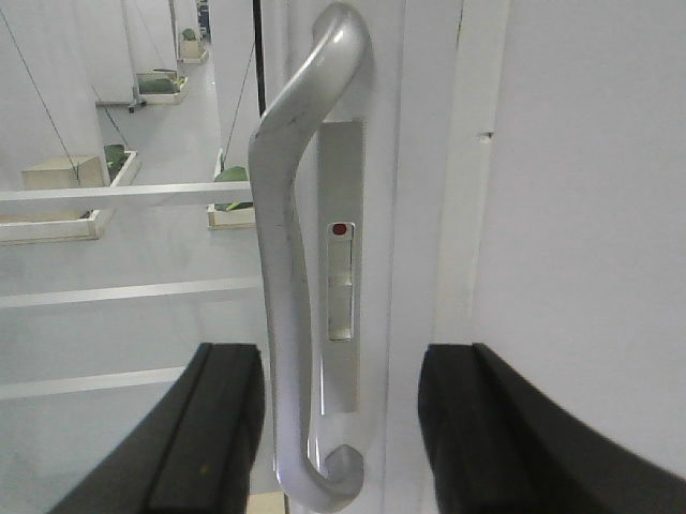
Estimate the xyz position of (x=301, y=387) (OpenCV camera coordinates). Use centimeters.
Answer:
(-2.2, 8.6, 30.4)

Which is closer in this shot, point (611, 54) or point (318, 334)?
point (611, 54)

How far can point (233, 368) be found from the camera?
9.7 centimetres

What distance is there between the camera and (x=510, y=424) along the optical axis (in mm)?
86

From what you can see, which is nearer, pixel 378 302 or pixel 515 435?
pixel 515 435

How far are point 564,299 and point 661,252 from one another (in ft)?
0.22

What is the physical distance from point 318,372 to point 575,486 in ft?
0.99

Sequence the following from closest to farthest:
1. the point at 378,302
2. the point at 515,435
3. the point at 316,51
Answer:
the point at 515,435, the point at 316,51, the point at 378,302

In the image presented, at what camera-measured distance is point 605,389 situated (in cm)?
39.1

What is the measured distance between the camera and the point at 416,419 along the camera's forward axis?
0.39 meters

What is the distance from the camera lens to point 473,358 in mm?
104

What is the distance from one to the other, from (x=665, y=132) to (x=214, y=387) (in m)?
0.31

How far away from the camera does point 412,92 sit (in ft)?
0.96

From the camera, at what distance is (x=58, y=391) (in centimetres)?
35.4

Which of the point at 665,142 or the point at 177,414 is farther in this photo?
the point at 665,142

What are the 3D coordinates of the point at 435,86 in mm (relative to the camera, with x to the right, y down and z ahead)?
(53, -84, 294)

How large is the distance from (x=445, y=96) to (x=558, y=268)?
0.14 metres

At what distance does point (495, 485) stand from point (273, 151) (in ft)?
0.64

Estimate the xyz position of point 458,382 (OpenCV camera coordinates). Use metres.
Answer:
(0.021, 0.027, 0.097)

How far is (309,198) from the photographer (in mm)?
313

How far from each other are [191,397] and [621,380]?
385 mm

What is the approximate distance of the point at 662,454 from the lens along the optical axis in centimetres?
40.7

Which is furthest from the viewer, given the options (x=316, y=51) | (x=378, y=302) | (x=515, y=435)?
(x=378, y=302)
